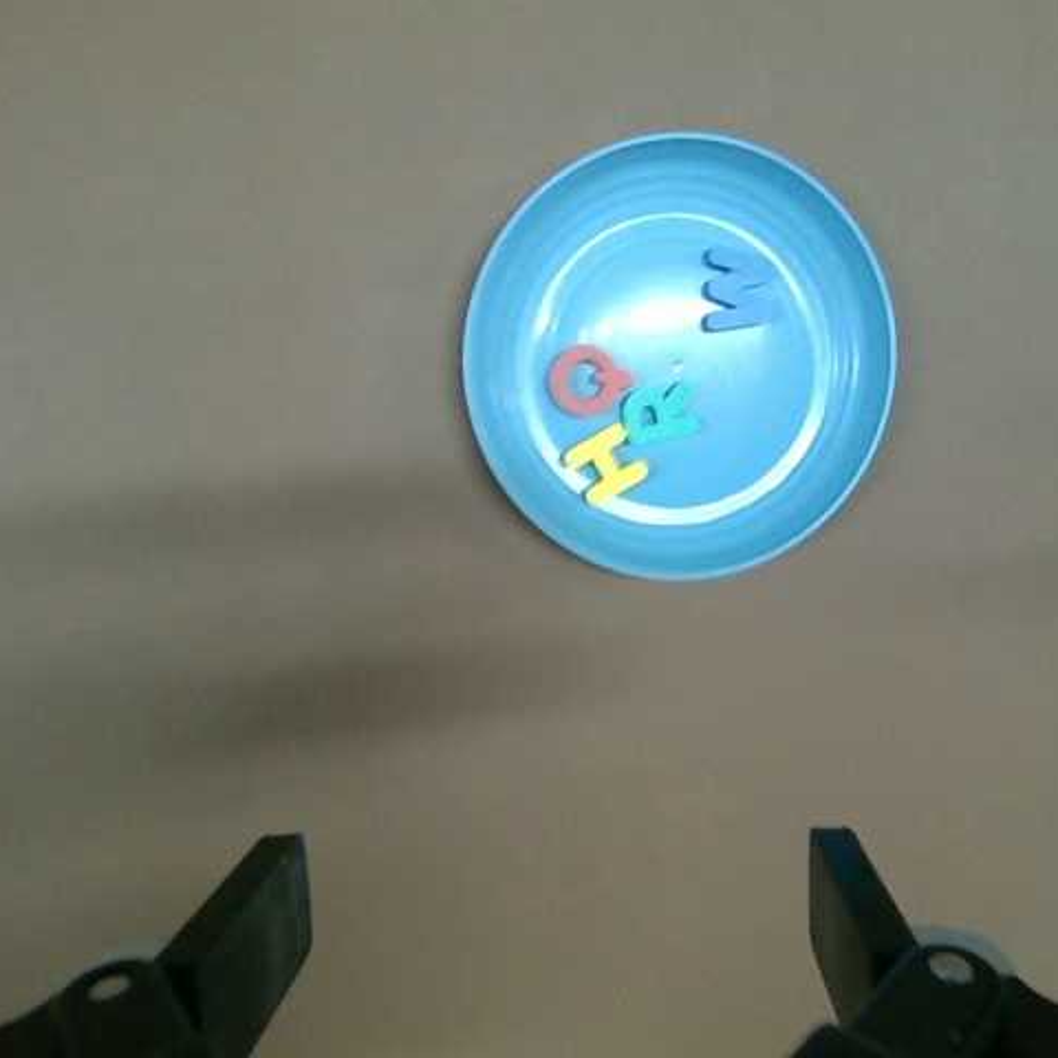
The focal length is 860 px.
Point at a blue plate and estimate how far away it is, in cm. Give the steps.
Location: (684, 336)
Opposite edges: (582, 162), (777, 552)
Apparent size = √((777 - 582)² + (552 - 162)²) = 436 px
True size ≈ 19.4 cm
Distance from the camera = focal length · true size / apparent size = 860 · 19.4 / 436 = 38.3 cm
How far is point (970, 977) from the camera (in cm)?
10.1
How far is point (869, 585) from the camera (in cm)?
43.2
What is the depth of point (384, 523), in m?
0.397
